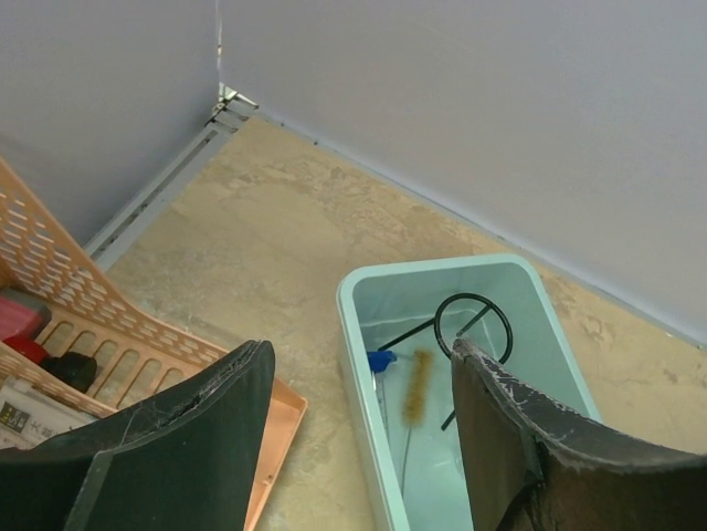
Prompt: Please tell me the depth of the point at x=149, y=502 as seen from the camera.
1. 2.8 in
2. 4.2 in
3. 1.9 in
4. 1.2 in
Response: 1

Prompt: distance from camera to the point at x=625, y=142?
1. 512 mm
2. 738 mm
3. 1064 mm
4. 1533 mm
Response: 1

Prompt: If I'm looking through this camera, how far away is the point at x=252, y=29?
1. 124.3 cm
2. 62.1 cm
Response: 2

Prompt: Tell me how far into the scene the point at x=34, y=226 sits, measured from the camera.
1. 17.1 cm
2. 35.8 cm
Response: 2

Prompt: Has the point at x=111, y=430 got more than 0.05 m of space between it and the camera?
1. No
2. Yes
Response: 2

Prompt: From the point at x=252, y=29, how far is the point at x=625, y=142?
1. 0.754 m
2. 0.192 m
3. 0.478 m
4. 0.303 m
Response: 3

